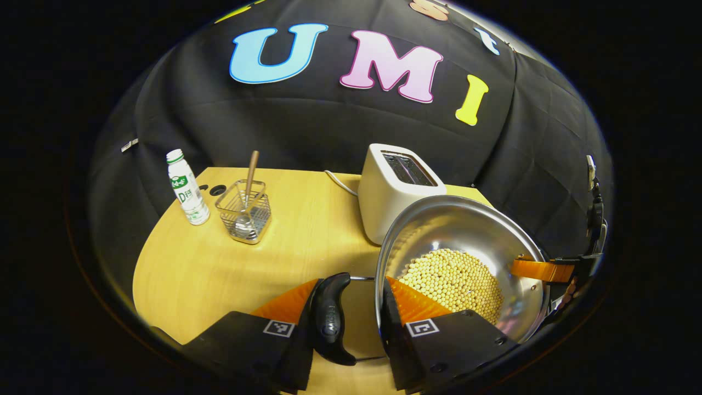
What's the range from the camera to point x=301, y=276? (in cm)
28.2 cm
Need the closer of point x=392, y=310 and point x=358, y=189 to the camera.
point x=392, y=310
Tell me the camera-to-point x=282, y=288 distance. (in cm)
25.0 cm
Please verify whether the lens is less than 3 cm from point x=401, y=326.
no
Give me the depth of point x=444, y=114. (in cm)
57.9 cm
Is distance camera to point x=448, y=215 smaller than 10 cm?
no
